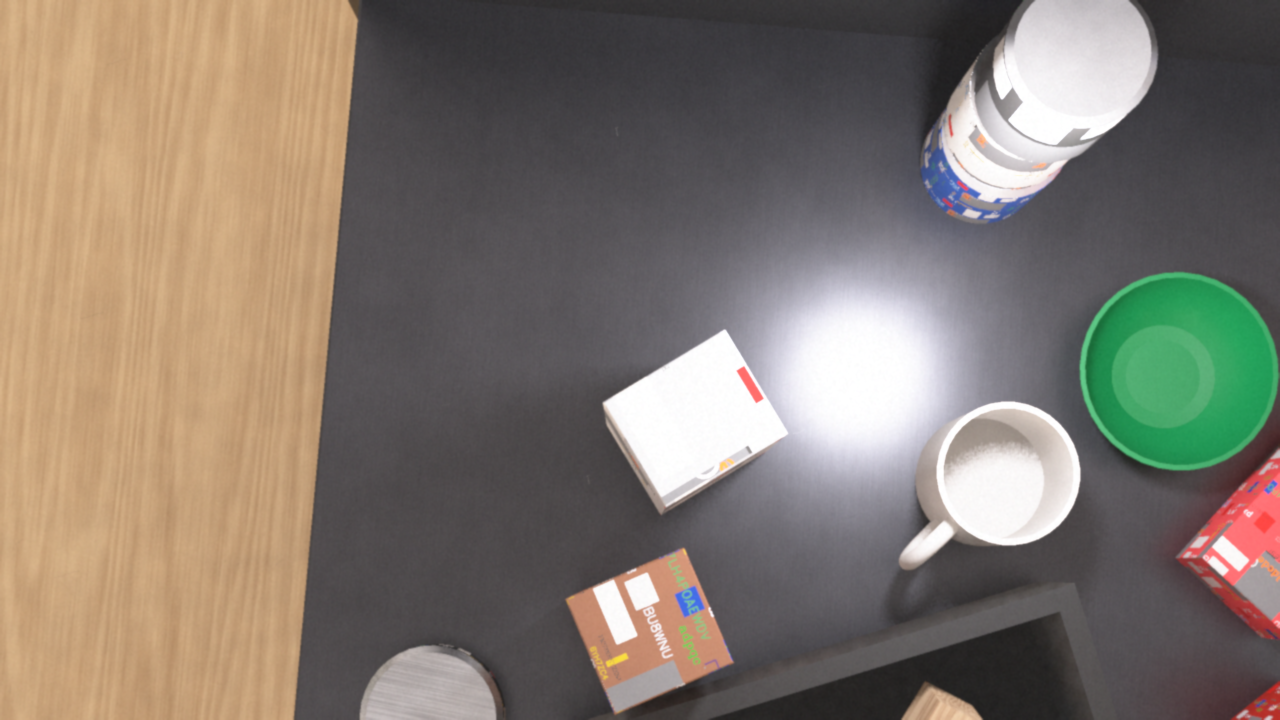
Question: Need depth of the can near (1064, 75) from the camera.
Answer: Approximately 1.14 m.

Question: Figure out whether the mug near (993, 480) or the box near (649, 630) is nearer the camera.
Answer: The box, by the look of it.

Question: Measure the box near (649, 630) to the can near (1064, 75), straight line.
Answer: That's roughly 0.36 m.

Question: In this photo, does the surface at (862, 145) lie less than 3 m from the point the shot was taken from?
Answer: yep

